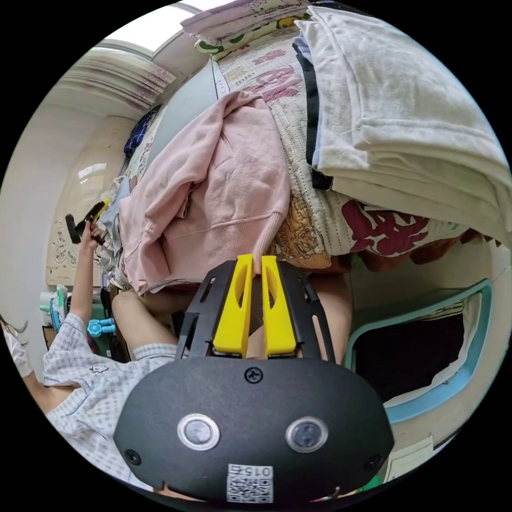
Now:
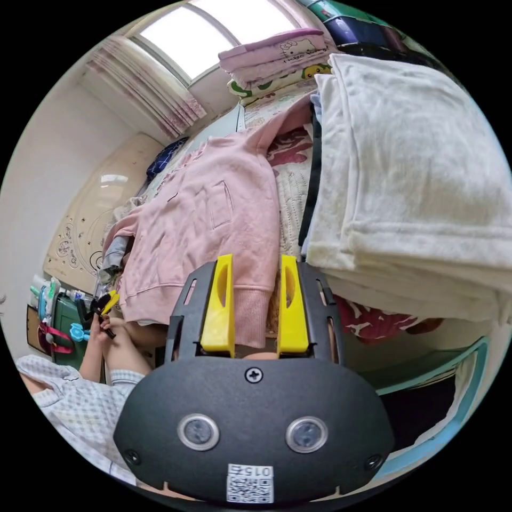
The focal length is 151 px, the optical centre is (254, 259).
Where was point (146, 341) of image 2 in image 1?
[163, 308]
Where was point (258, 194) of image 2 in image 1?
[256, 129]
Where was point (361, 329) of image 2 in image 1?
[379, 242]
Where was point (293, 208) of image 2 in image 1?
[294, 133]
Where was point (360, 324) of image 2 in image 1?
[377, 236]
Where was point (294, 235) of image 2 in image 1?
[300, 156]
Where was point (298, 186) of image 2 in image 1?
[296, 115]
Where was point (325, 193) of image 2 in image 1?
[328, 109]
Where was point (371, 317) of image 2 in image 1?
[387, 228]
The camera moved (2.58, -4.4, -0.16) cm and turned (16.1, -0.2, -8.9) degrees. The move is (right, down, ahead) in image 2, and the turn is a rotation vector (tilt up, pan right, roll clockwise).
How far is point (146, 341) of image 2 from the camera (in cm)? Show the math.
In image 1: (163, 308)
Lens distortion: too large to triangulate
Depth ≈ 53.2 cm
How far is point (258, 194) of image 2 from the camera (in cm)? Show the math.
In image 1: (256, 129)
Lens distortion: too large to triangulate
Depth ≈ 26.4 cm
